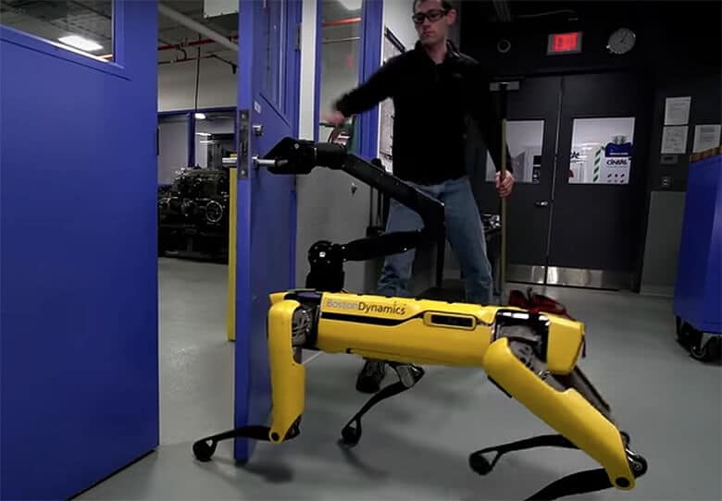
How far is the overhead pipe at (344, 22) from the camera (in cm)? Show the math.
Opposite edges: (322, 24), (361, 19)
Actual span ≈ 29.0 cm
Span in pixels = √((361 − 322)² + (24 − 19)²) = 39 px
Focal length ≈ 460 px
Distance = focal length × actual span ÷ span in pixels = 460 × 29.0 ÷ 39 = 342.1 cm
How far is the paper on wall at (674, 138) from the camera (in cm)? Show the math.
Opposite edges: (674, 125), (674, 154)
Actual span ≈ 26.8 cm
Span in pixels = 154 − 125 = 29 px
Distance = focal length × actual span ÷ span in pixels = 460 × 26.8 ÷ 29 = 425.1 cm
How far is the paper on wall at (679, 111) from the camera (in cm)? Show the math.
Opposite edges: (677, 96), (677, 125)
Actual span ≈ 26.5 cm
Span in pixels = 125 − 96 = 29 px
Distance = focal length × actual span ÷ span in pixels = 460 × 26.5 ÷ 29 = 420.3 cm
